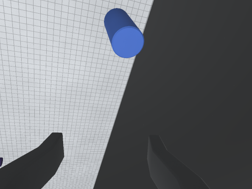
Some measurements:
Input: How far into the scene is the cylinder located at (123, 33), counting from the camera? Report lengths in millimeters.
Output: 190
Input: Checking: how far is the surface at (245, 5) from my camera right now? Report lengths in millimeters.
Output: 1265
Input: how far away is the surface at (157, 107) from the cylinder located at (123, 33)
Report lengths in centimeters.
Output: 154.3
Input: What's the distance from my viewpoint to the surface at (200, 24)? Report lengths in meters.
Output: 1.281
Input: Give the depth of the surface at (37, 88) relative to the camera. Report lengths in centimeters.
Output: 30.0
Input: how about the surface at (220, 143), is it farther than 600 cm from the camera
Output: no
